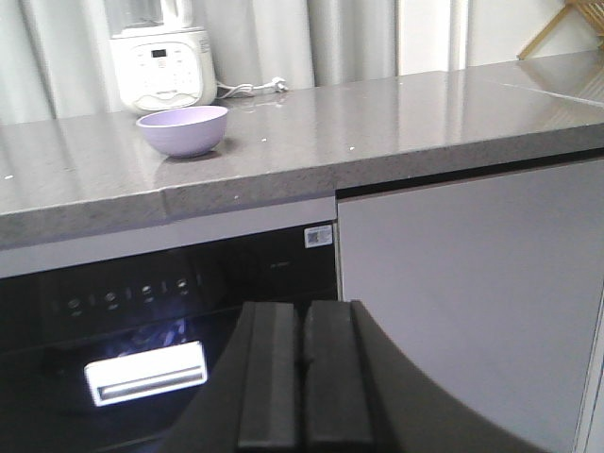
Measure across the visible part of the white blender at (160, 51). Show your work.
Physical size ~ 19.6 cm
Endpoints: (113, 59), (208, 43)
Size in the image = sqrt((208 - 113)**2 + (59 - 43)**2) = 96 px
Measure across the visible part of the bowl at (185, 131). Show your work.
Physical size ~ 11.5 cm
Endpoints: (144, 136), (225, 128)
Size in the image = sqrt((225 - 144)**2 + (136 - 128)**2) = 81 px
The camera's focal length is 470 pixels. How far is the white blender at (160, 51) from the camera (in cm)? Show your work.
Depth = focal length * physical size / size in the image = 470 * 19.6 / 96 = 96.0 cm
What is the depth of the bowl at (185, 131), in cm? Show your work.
Depth = focal length * physical size / size in the image = 470 * 11.5 / 81 = 66.7 cm
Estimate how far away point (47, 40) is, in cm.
107.1
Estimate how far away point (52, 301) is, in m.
0.635
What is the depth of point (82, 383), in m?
0.690
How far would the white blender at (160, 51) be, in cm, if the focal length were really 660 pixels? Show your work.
Depth = focal length * physical size / size in the image = 660 * 19.6 / 96 = 134.8 cm
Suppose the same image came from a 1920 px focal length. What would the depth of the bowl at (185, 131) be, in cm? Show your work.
Depth = focal length * physical size / size in the image = 1920 * 11.5 / 81 = 272.6 cm
